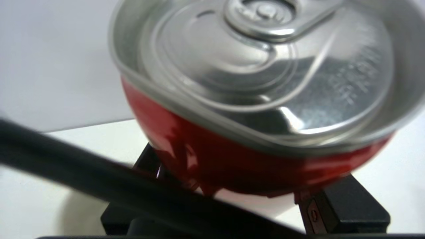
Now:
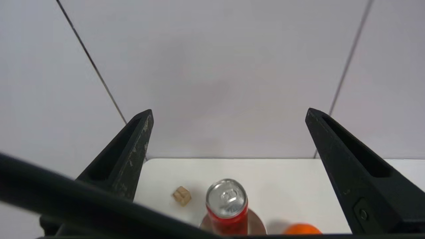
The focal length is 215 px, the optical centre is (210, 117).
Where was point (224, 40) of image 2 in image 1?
out of view
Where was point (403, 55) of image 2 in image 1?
out of view
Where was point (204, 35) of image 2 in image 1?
out of view
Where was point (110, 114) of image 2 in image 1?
out of view
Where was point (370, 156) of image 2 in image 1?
on the gripper
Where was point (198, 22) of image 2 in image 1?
out of view
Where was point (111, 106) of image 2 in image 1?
out of view
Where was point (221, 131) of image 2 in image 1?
[109, 84]
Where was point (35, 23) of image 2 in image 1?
out of view
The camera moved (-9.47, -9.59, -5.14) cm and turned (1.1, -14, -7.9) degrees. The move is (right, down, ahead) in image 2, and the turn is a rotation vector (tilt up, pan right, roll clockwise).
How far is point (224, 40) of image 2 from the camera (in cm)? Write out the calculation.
In image 1: out of view, so can't triangulate
Depth ≈ 31.4 cm
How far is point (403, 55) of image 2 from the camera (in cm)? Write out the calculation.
In image 1: out of view, so can't triangulate
Depth ≈ 29.9 cm
